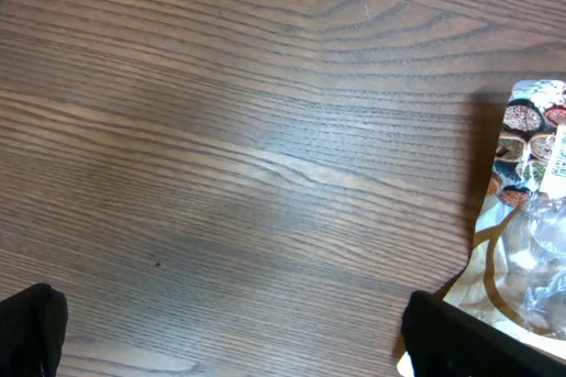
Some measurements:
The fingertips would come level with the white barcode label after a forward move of 112 mm.
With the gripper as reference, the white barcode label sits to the right.
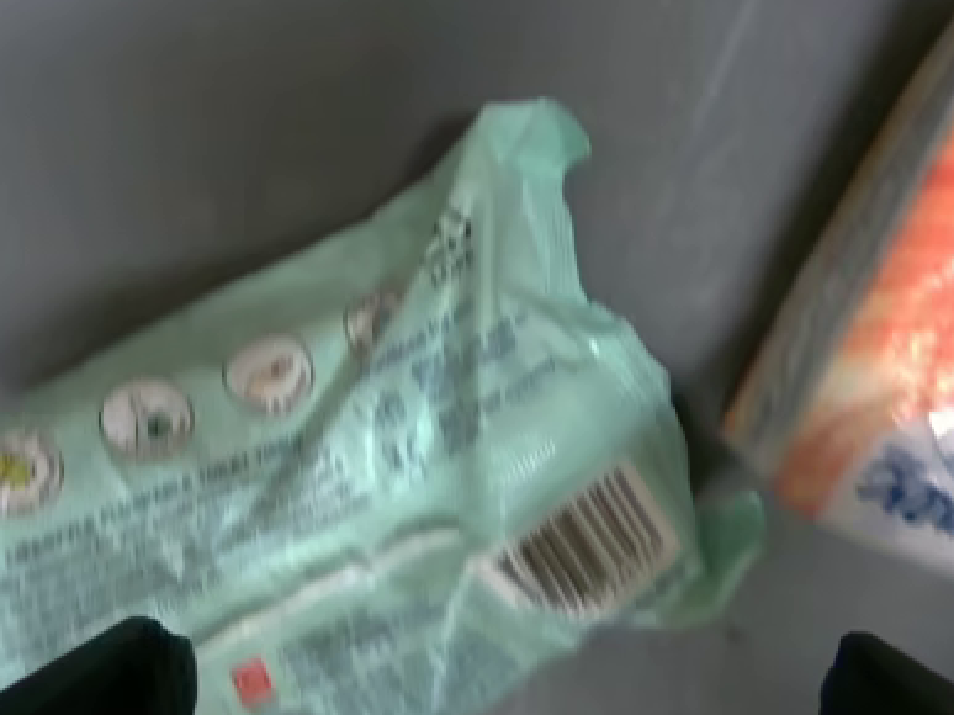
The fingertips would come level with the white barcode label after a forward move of 18 mm.
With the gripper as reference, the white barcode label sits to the right.
